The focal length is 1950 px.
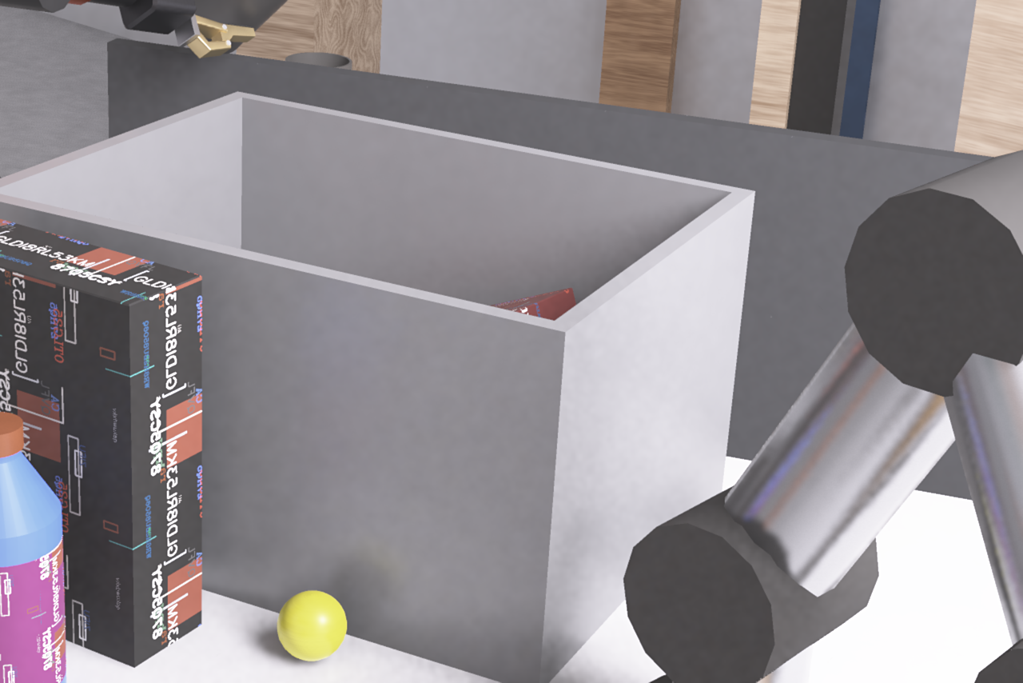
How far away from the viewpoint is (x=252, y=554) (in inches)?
45.84

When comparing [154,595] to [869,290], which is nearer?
[869,290]

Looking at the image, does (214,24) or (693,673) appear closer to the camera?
(693,673)

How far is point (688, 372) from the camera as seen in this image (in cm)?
122.9

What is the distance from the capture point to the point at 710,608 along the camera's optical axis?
95.1cm

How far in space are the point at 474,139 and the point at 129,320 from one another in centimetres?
39.0

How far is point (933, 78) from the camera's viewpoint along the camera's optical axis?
13.093ft

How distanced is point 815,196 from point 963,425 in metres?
0.880

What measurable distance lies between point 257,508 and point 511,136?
2.231 feet

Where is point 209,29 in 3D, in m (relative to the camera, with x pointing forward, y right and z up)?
(1.671, -0.258, 0.267)

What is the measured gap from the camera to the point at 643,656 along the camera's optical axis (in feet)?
3.769

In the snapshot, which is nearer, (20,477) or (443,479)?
(20,477)

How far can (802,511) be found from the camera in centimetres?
92.0

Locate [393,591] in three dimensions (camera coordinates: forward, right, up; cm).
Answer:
(112.6, -6.8, -14.4)

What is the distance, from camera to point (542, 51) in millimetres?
4660

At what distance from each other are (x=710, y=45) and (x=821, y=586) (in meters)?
3.482

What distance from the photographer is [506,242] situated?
1356 mm
